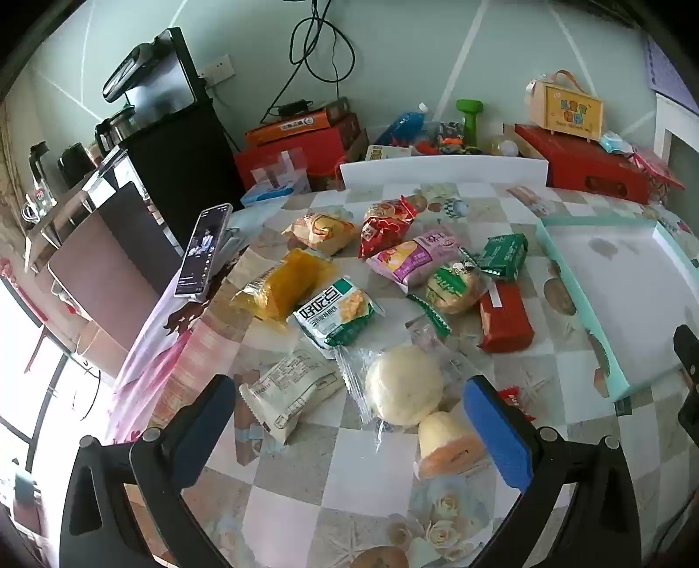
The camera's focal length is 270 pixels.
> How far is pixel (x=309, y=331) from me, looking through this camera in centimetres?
about 24.1 cm
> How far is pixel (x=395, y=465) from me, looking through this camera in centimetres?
about 16.4 cm
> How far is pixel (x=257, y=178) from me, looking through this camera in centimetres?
about 53.1 cm
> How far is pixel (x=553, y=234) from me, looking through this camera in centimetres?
about 26.6 cm
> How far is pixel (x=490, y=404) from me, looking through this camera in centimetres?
about 8.0 cm
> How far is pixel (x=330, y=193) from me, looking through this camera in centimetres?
about 45.3 cm
